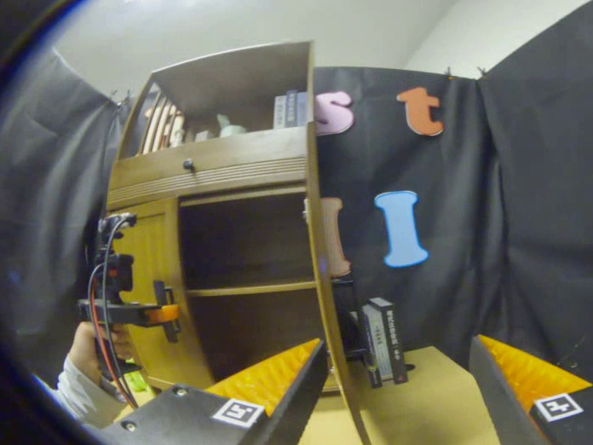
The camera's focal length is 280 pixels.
between the surface at 261,311 and the light wooden floor near 428,436 which is further from camera
The surface at 261,311.

Estimate how far from the lens the surface at 382,98 is.
41.5 inches.

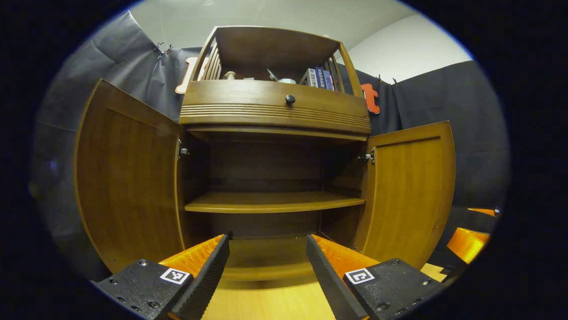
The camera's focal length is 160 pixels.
between the surface at 205,274 and the shoe cabinet near 274,113 which is further from camera
The shoe cabinet near 274,113.

Estimate how far from the lens the surface at 152,246 is.
6.3 inches.

